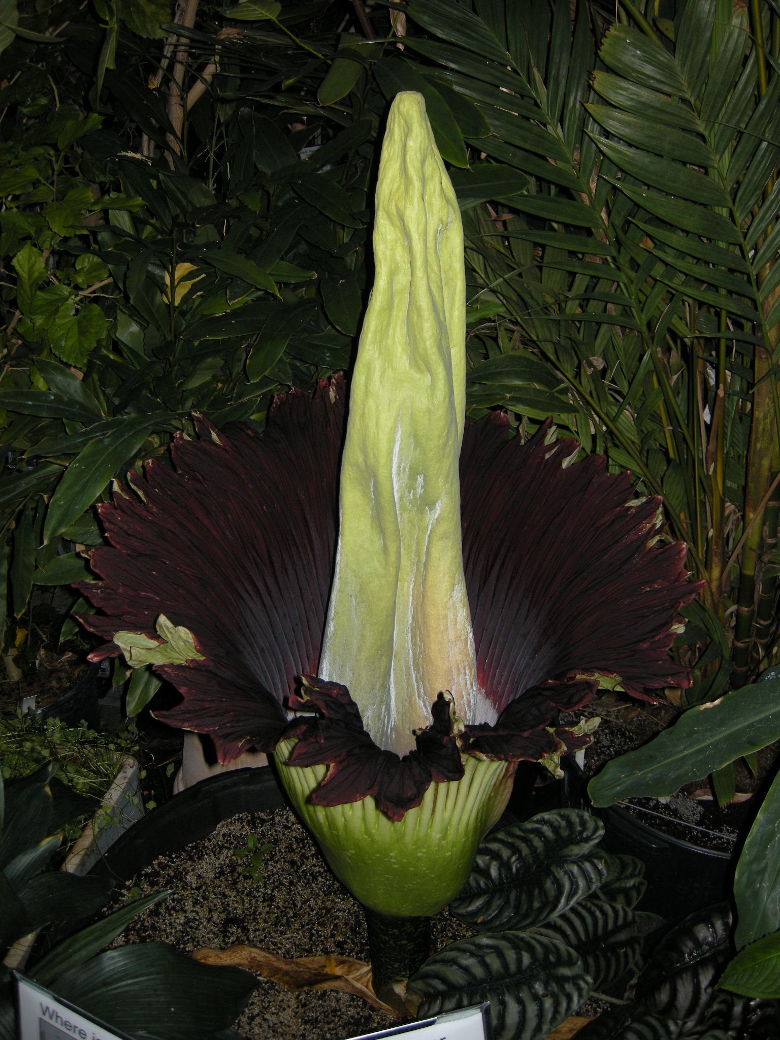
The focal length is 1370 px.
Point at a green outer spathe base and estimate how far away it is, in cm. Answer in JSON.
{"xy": [409, 842], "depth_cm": 207.4}
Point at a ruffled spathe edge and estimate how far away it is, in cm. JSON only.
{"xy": [278, 587], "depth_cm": 247.2}
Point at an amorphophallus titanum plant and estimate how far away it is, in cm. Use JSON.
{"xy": [394, 587], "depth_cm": 215.9}
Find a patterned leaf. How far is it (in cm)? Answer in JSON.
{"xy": [532, 872], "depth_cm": 259.1}
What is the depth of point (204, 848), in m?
2.862
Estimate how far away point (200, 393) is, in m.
2.903
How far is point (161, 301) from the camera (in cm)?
295.7
